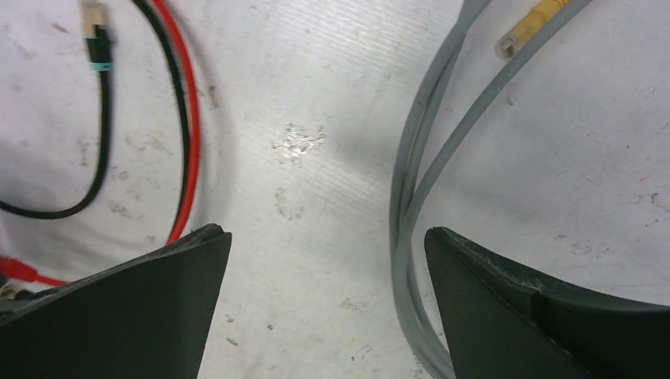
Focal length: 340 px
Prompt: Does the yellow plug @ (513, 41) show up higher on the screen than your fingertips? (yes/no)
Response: yes

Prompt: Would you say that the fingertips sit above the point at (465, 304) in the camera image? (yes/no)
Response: yes

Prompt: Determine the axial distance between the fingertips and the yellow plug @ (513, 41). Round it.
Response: 9 cm

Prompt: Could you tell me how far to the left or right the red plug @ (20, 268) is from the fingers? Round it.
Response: left by 24 cm

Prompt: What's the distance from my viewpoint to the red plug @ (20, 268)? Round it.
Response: 26 cm

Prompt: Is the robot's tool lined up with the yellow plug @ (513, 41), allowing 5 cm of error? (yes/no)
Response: no

